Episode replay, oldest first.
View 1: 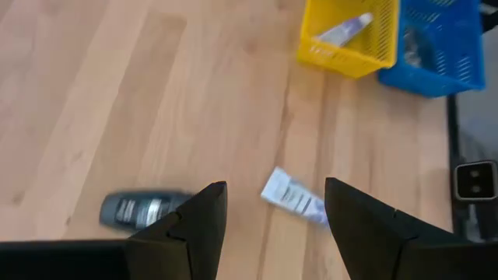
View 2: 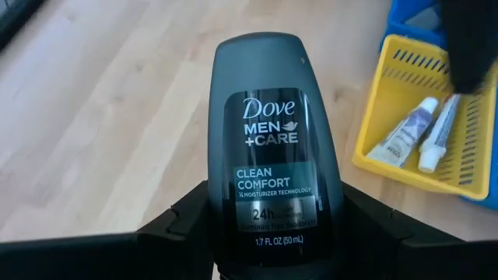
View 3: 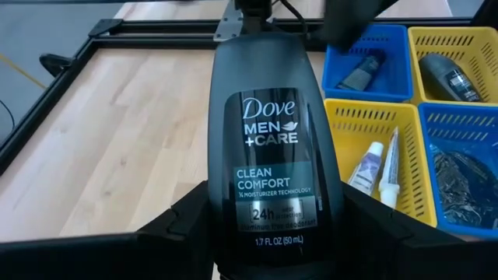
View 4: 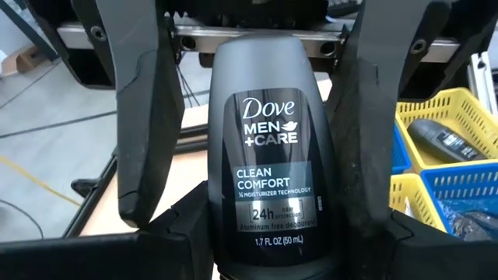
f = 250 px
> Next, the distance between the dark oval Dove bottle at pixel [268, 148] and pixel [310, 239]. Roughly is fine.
The segment joining the dark oval Dove bottle at pixel [268, 148] and pixel [310, 239] has a length of 3 cm.
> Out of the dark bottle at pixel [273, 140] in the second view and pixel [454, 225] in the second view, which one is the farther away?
Out of the dark bottle at pixel [273, 140] in the second view and pixel [454, 225] in the second view, the one further from the camera is pixel [454, 225] in the second view.
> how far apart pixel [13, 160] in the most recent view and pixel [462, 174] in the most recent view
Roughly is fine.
The 3D distance between pixel [13, 160] in the most recent view and pixel [462, 174] in the most recent view comes to 387 cm.
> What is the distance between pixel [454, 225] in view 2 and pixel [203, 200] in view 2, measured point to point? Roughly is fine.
From pixel [454, 225] in view 2 to pixel [203, 200] in view 2 it is 29 cm.
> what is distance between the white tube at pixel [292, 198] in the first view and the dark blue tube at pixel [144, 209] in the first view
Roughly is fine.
The segment joining the white tube at pixel [292, 198] in the first view and the dark blue tube at pixel [144, 209] in the first view has a length of 14 cm.
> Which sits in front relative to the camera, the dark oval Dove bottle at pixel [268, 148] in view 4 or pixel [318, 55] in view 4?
Measured from the camera, the closer of the dark oval Dove bottle at pixel [268, 148] in view 4 and pixel [318, 55] in view 4 is the dark oval Dove bottle at pixel [268, 148] in view 4.
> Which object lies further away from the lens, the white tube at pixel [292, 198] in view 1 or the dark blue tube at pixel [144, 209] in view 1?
Between the white tube at pixel [292, 198] in view 1 and the dark blue tube at pixel [144, 209] in view 1, the greater distance from the camera belongs to the white tube.
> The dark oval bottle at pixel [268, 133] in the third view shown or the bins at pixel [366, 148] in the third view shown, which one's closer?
Between the bins at pixel [366, 148] in the third view shown and the dark oval bottle at pixel [268, 133] in the third view shown, the one more in the foreground is the dark oval bottle.
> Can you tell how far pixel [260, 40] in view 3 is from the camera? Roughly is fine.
The camera is separated from pixel [260, 40] in view 3 by 8 cm.
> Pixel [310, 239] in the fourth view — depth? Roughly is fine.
From the lens, pixel [310, 239] in the fourth view is about 7 cm away.
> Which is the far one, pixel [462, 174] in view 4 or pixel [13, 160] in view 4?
As for pixel [462, 174] in view 4 and pixel [13, 160] in view 4, the farther away is pixel [13, 160] in view 4.
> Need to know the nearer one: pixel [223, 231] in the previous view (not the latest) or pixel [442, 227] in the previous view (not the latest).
The nearer to the camera, of pixel [223, 231] in the previous view (not the latest) and pixel [442, 227] in the previous view (not the latest), is pixel [223, 231] in the previous view (not the latest).
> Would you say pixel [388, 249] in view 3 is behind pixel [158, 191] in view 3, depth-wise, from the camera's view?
no
